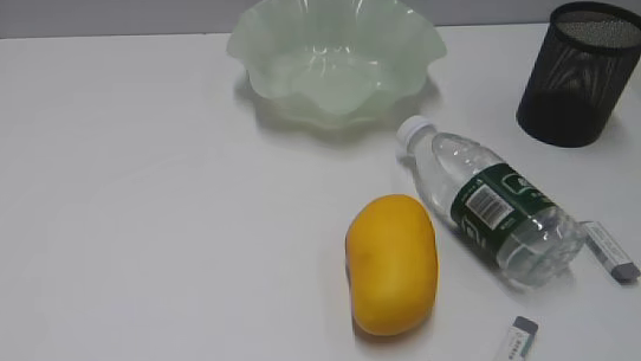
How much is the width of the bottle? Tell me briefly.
Around 5.7 cm, I'd say.

